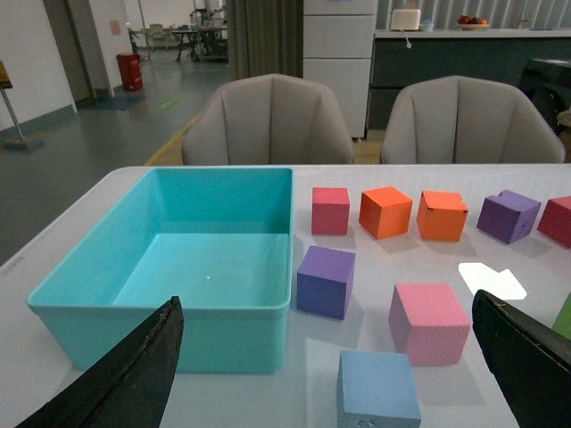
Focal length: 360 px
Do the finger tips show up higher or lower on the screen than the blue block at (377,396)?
In the photo, the finger tips appear higher than the blue block at (377,396).
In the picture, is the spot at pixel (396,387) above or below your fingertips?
The spot at pixel (396,387) appears below the fingertips in the picture.
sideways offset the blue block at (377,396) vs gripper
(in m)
0.064 meters to the right to line up with the blue block at (377,396).
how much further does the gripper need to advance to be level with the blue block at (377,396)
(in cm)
9.3 centimeters from the fingertips.
